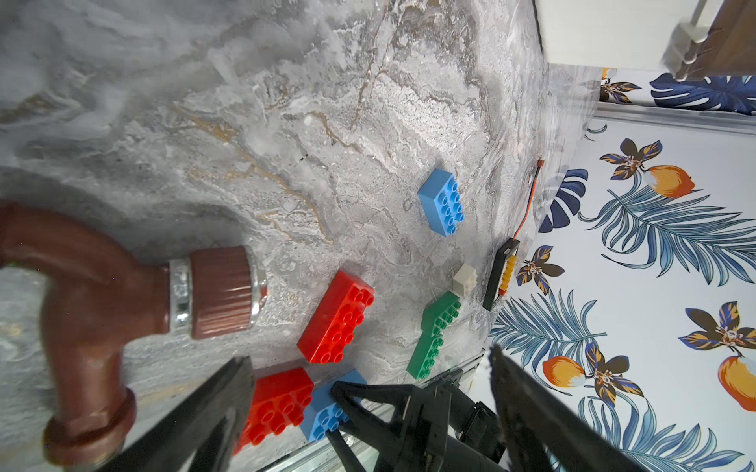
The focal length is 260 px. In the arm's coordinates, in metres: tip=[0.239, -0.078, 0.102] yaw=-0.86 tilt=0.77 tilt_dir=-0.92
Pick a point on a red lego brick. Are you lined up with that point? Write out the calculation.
Red lego brick: at (350, 295)
Going straight down, the gripper lands at: (259, 256)
Offset right in the image ≈ 0.051 m
Offset up in the image ≈ -0.052 m
Image right, in the arm's axes = (cos(yaw), sin(yaw)) = (cos(-0.86), sin(-0.86)) = (0.652, -0.758)
Image up, in the arm's axes = (-sin(yaw), cos(yaw)) = (0.758, 0.652)
Move = offset right · image right + offset up · image up = 0.051 · (0.652, -0.758) + (-0.052) · (0.758, 0.652) = (-0.006, -0.073) m
Target = tip + move = (0.239, -0.078) + (-0.006, -0.073) = (0.233, -0.151) m
Length of the move = √((-0.006)² + (-0.073)²) = 0.073 m
Lined up (within 0.02 m)? 0.073 ≥ 0.02, so no
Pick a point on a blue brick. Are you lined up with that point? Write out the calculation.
Blue brick: at (439, 195)
Going straight down, the gripper lands at: (259, 256)
Offset right in the image ≈ 0.154 m
Offset up in the image ≈ -0.006 m (measured parallel to the ground, though from here the point appears above the landing spot)
Image right, in the arm's axes = (cos(yaw), sin(yaw)) = (cos(-0.86), sin(-0.86)) = (0.652, -0.758)
Image up, in the arm's axes = (-sin(yaw), cos(yaw)) = (0.758, 0.652)
Move = offset right · image right + offset up · image up = 0.154 · (0.652, -0.758) + (-0.006) · (0.758, 0.652) = (0.096, -0.121) m
Target = tip + move = (0.239, -0.078) + (0.096, -0.121) = (0.335, -0.199) m
Length of the move = √(0.096² + (-0.121)²) = 0.154 m
Lined up (within 0.02 m)? 0.154 ≥ 0.02, so no
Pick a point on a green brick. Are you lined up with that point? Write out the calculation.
Green brick: at (442, 312)
Going straight down, the gripper lands at: (259, 256)
Offset right in the image ≈ 0.204 m
Offset up in the image ≈ -0.183 m
Image right, in the arm's axes = (cos(yaw), sin(yaw)) = (cos(-0.86), sin(-0.86)) = (0.652, -0.758)
Image up, in the arm's axes = (-sin(yaw), cos(yaw)) = (0.758, 0.652)
Move = offset right · image right + offset up · image up = 0.204 · (0.652, -0.758) + (-0.183) · (0.758, 0.652) = (-0.006, -0.274) m
Target = tip + move = (0.239, -0.078) + (-0.006, -0.274) = (0.233, -0.352) m
Length of the move = √((-0.006)² + (-0.274)²) = 0.274 m
Lined up (within 0.02 m)? 0.274 ≥ 0.02, so no
